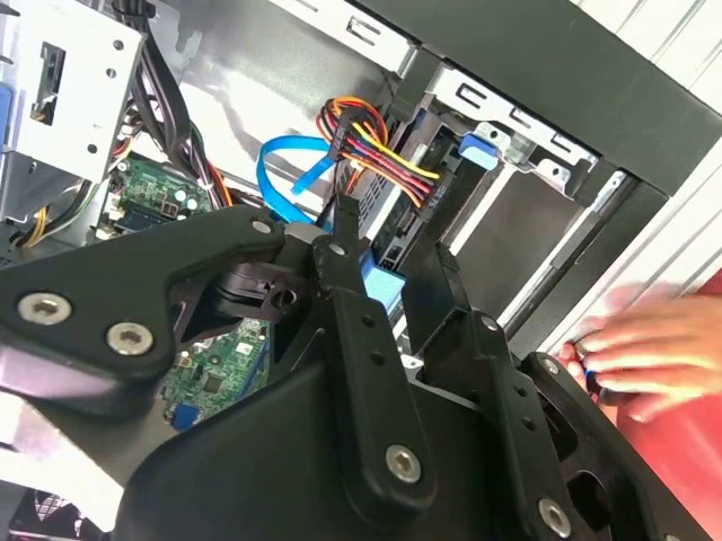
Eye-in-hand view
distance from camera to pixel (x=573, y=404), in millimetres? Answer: approximately 109 mm
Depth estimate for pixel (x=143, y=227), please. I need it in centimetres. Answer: approximately 32.4 cm
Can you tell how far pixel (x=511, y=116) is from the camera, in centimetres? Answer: approximately 17.7 cm
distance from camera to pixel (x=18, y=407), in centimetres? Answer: approximately 6.2 cm
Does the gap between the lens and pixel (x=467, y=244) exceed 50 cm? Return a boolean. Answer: false
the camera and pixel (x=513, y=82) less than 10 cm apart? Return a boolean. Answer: false
